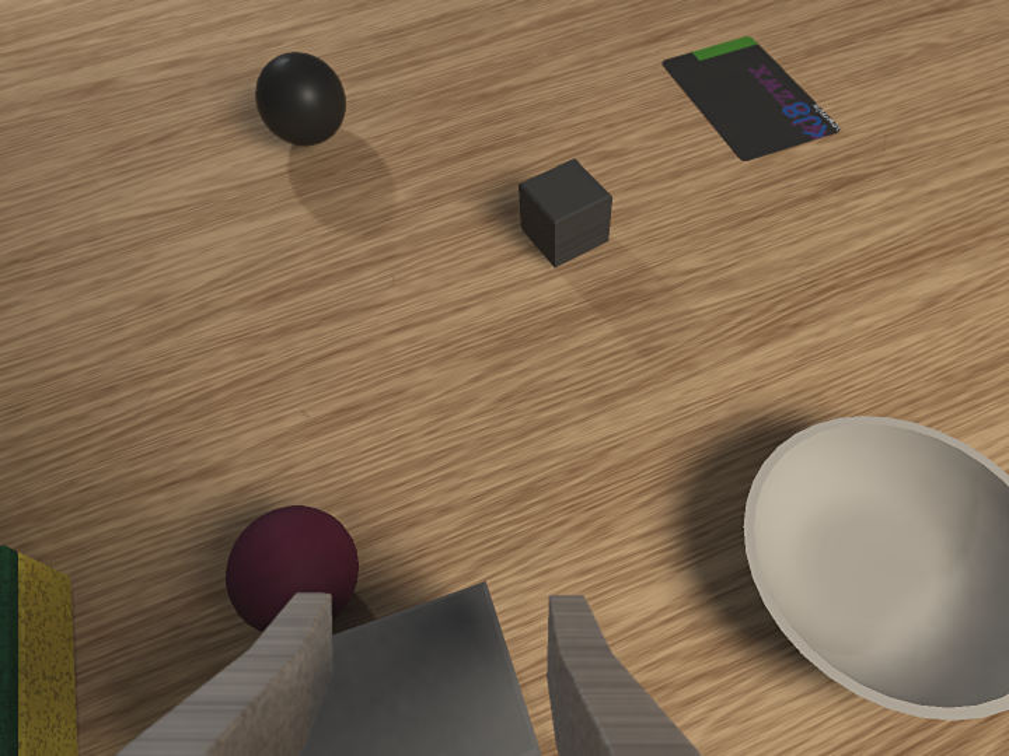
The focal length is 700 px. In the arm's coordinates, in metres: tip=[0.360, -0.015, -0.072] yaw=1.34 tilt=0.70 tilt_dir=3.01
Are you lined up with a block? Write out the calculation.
Block: at (425, 686)
Going straight down, the gripper lands at: (455, 659)
Offset right in the image ≈ -0.006 m
Offset up in the image ≈ -0.005 m
Image right, in the arm's axes = (cos(yaw), sin(yaw)) = (cos(1.34), sin(1.34)) = (0.229, 0.973)
Image up, in the arm's axes = (-sin(yaw), cos(yaw)) = (-0.973, 0.229)
Move = offset right × image right + offset up × image up = -0.006 × (0.229, 0.973) + (-0.005) × (-0.973, 0.229) = (0.003, -0.007) m
Target = tip + move = (0.360, -0.015) + (0.003, -0.007) = (0.363, -0.022) m
Length of the move = √(0.003² + (-0.007)²) = 0.008 m
Lined up (within 0.02 m)? 0.008 < 0.02, so yes
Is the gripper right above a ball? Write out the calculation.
Ball: at (290, 563)
Going straight down, the gripper lands at: (455, 659)
Offset right in the image ≈ -0.051 m
Offset up in the image ≈ 0.030 m
Image right, in the arm's axes = (cos(yaw), sin(yaw)) = (cos(1.34), sin(1.34)) = (0.229, 0.973)
Image up, in the arm's axes = (-sin(yaw), cos(yaw)) = (-0.973, 0.229)
Move = offset right × image right + offset up × image up = -0.051 × (0.229, 0.973) + 0.030 × (-0.973, 0.229) = (-0.041, -0.043) m
Target = tip + move = (0.360, -0.015) + (-0.041, -0.043) = (0.319, -0.058) m
Length of the move = √((-0.041)² + (-0.043)²) = 0.059 m
Lined up (within 0.02 m)? 0.059 ≥ 0.02, so no
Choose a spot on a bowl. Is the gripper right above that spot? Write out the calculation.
Bowl: at (889, 563)
Going straight down, the gripper lands at: (455, 659)
Offset right in the image ≈ 0.132 m
Offset up in the image ≈ 0.038 m
Image right, in the arm's axes = (cos(yaw), sin(yaw)) = (cos(1.34), sin(1.34)) = (0.229, 0.973)
Image up, in the arm's axes = (-sin(yaw), cos(yaw)) = (-0.973, 0.229)
Move = offset right × image right + offset up × image up = 0.132 × (0.229, 0.973) + 0.038 × (-0.973, 0.229) = (-0.007, 0.137) m
Target = tip + move = (0.360, -0.015) + (-0.007, 0.137) = (0.353, 0.122) m
Length of the move = √((-0.007)² + 0.137²) = 0.137 m
Lined up (within 0.02 m)? 0.137 ≥ 0.02, so no
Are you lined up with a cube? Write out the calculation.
Cube: at (565, 212)
Going straight down, the gripper lands at: (455, 659)
Offset right in the image ≈ 0.034 m
Offset up in the image ≈ 0.175 m
Image right, in the arm's axes = (cos(yaw), sin(yaw)) = (cos(1.34), sin(1.34)) = (0.229, 0.973)
Image up, in the arm's axes = (-sin(yaw), cos(yaw)) = (-0.973, 0.229)
Move = offset right × image right + offset up × image up = 0.034 × (0.229, 0.973) + 0.175 × (-0.973, 0.229) = (-0.162, 0.073) m
Target = tip + move = (0.360, -0.015) + (-0.162, 0.073) = (0.198, 0.058) m
Length of the move = √((-0.162)² + 0.073²) = 0.178 m
Lined up (within 0.02 m)? 0.178 ≥ 0.02, so no
